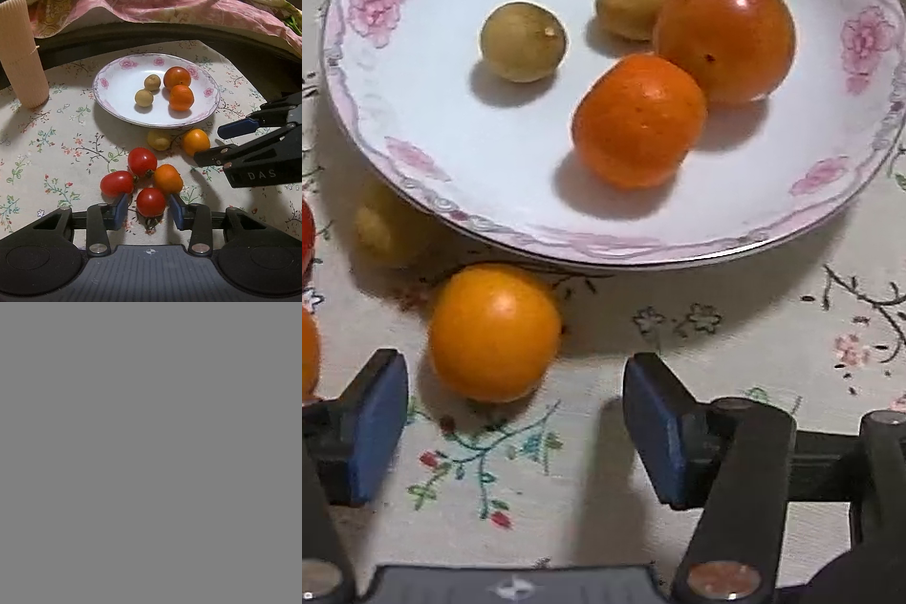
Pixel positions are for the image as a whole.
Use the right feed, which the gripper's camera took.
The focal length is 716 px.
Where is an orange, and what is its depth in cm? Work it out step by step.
Pixel: (495, 331)
Edge pixels: (490, 405), (499, 264)
Size in pixels = √((499 − 490)² + (405 − 264)²) = 141 px
Actual size ≈ 3.4 cm
Distance from the camera = focal length × actual size ÷ size in pixels = 716 × 3.4 ÷ 141 = 17.3 cm
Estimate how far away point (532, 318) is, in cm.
16.3
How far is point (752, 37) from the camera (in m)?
0.186
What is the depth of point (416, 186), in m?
0.173
